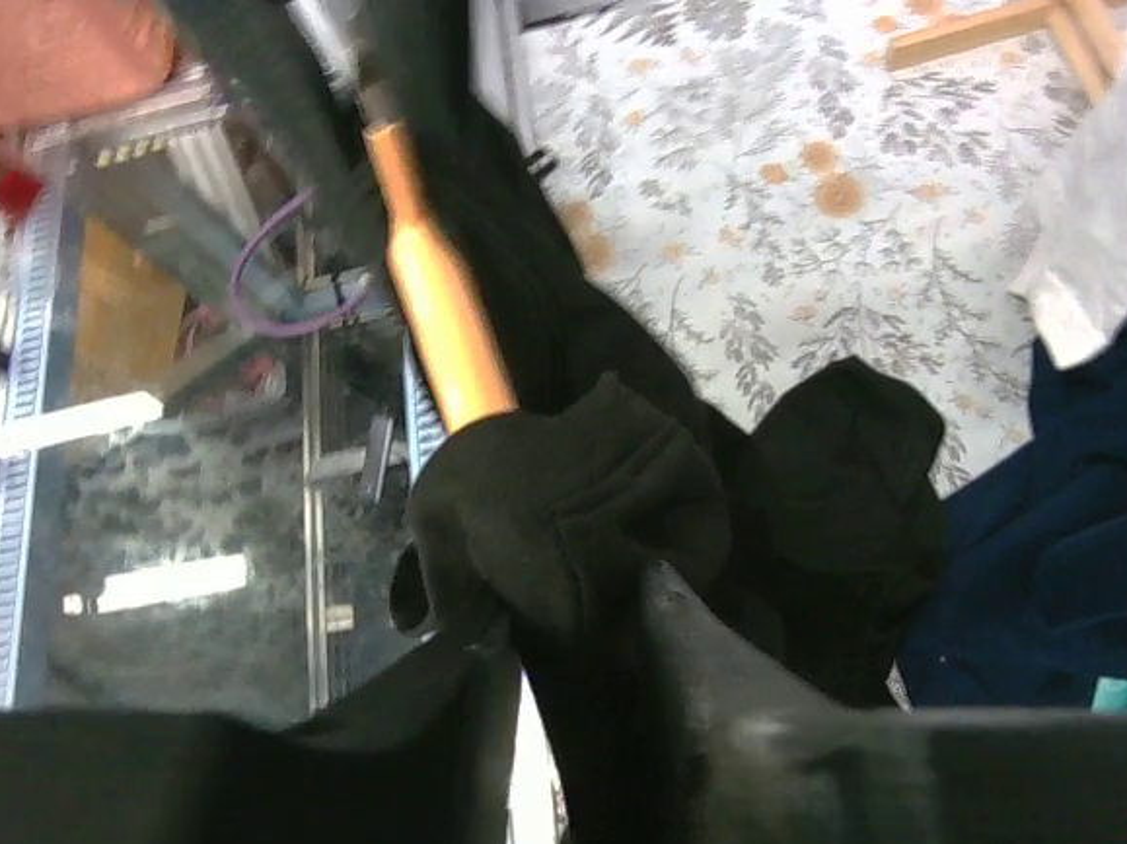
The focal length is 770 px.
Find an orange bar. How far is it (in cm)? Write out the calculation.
Pixel: (438, 312)
Edge pixels: (378, 123), (481, 417)
Span in the image = sqrt((481 - 378)^2 + (417 - 123)^2) = 312 px
Real span ≈ 5.5 cm
Depth = focal length * real span / span in the image = 770 * 5.5 / 312 = 13.6 cm
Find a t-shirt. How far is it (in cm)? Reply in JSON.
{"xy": [584, 506], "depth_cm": 12.3}
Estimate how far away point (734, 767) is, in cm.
5.4
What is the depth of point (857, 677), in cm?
46.2
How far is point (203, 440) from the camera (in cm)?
63.4
